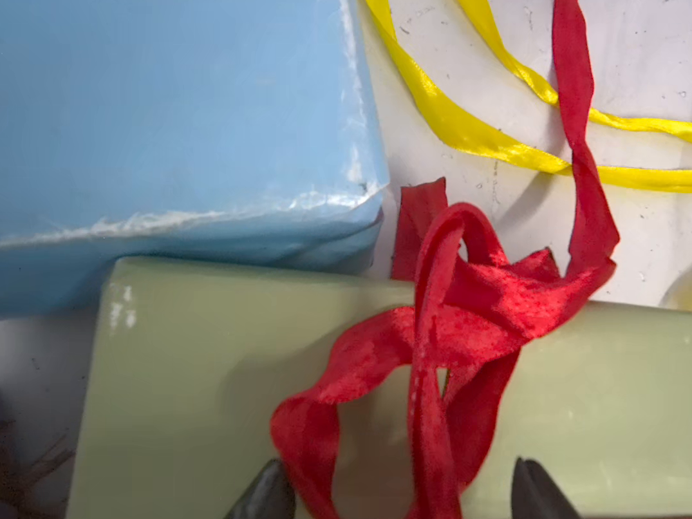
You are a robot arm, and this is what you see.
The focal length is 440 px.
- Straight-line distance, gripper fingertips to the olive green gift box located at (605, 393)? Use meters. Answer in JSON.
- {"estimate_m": 0.061}
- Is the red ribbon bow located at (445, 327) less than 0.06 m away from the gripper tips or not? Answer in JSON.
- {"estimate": true}
